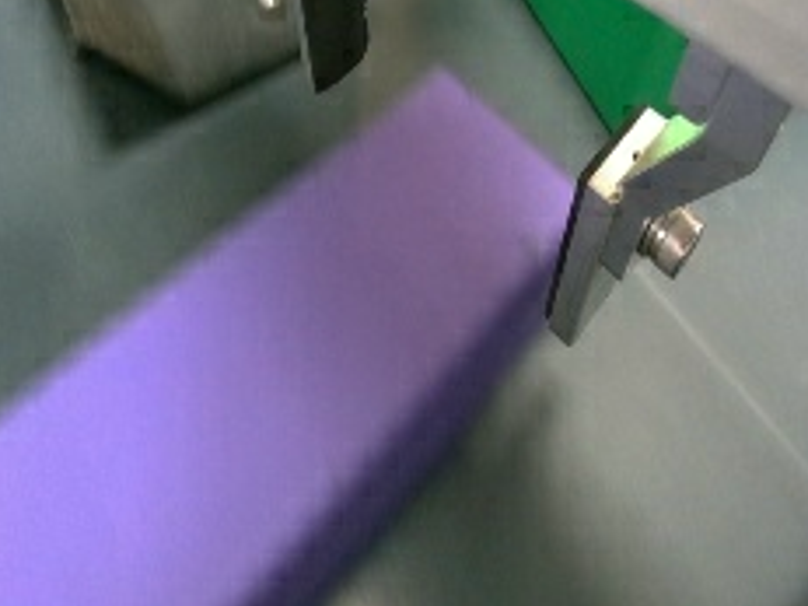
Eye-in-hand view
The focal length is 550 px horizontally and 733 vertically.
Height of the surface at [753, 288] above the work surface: 0 millimetres.
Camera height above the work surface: 139 millimetres.
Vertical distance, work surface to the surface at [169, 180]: 0 millimetres.
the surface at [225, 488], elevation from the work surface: 35 millimetres.
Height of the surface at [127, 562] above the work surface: 35 millimetres.
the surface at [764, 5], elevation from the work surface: 107 millimetres.
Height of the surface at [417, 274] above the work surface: 35 millimetres.
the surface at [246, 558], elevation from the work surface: 35 millimetres.
